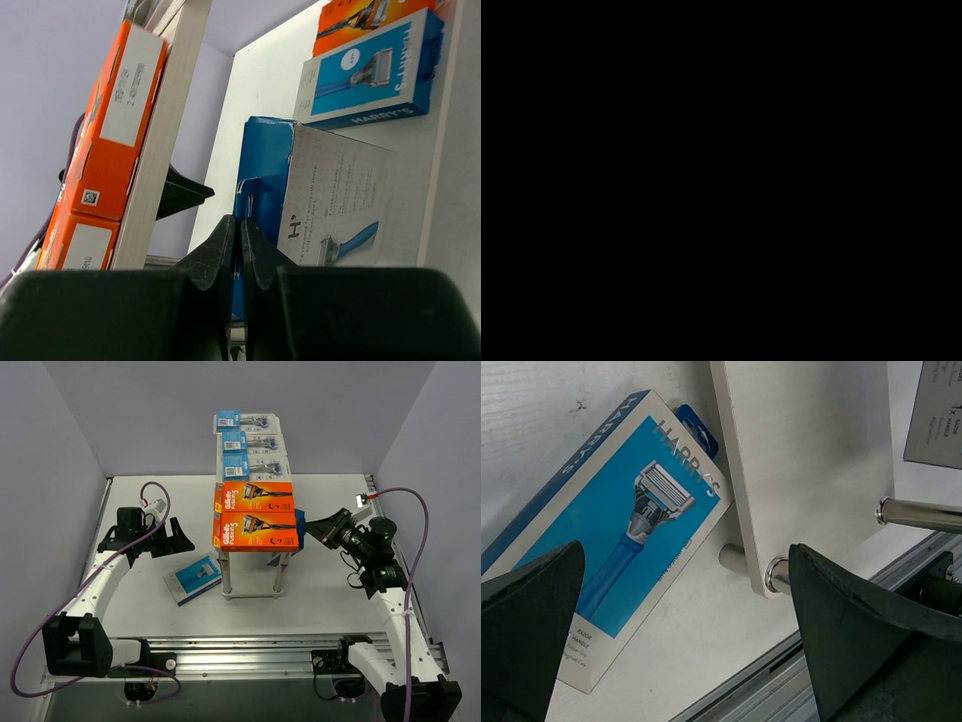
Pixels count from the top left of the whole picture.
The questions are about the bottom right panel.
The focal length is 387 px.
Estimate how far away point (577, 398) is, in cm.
26.9
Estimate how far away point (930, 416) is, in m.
0.30
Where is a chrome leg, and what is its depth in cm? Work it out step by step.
Position in the image: (946, 516)
Edges: (945, 531), (948, 505)
Apparent size = √((948 − 945)² + (531 − 505)²) = 26 px
True size ≈ 2.4 cm
Distance from the camera = focal length × true size ÷ apparent size = 387 × 2.4 ÷ 26 = 35.7 cm
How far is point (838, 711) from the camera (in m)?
0.10
